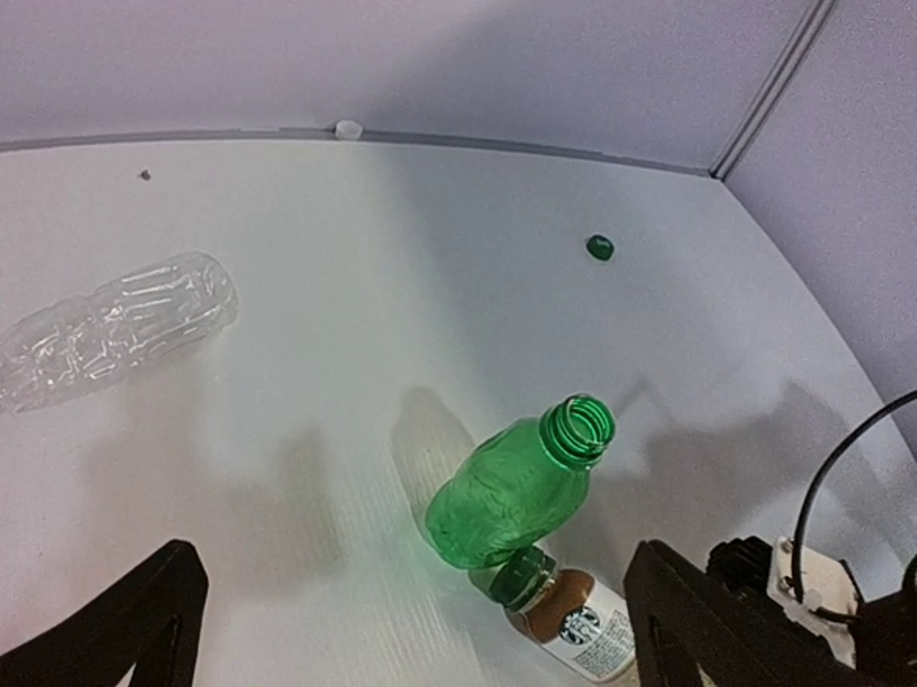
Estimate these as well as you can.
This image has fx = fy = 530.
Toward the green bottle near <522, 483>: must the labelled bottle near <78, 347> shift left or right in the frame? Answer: right
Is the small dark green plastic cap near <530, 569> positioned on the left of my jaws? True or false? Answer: false
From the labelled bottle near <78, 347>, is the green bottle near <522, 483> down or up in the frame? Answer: down
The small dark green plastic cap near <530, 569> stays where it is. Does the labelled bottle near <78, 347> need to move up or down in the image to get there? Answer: down
